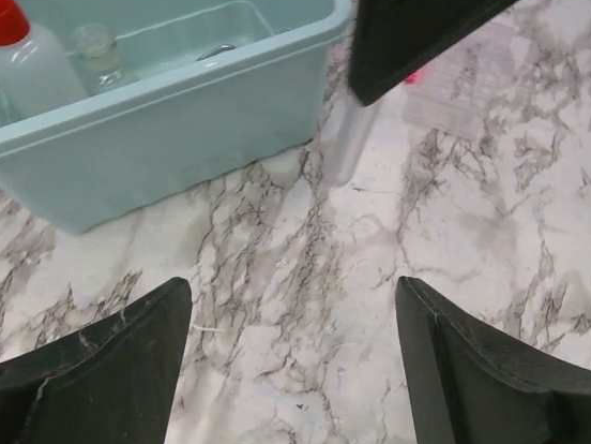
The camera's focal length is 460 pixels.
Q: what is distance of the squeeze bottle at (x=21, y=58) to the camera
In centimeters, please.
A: Around 36.7 cm.
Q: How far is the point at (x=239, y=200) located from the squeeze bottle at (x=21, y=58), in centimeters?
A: Around 20.0 cm.
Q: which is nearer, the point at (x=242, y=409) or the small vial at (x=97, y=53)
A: The point at (x=242, y=409).
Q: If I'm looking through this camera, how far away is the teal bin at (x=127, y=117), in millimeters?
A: Around 305 mm.
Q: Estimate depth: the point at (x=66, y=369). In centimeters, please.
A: Around 7.9 cm.
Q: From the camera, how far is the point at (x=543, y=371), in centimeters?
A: Around 7.2 cm.
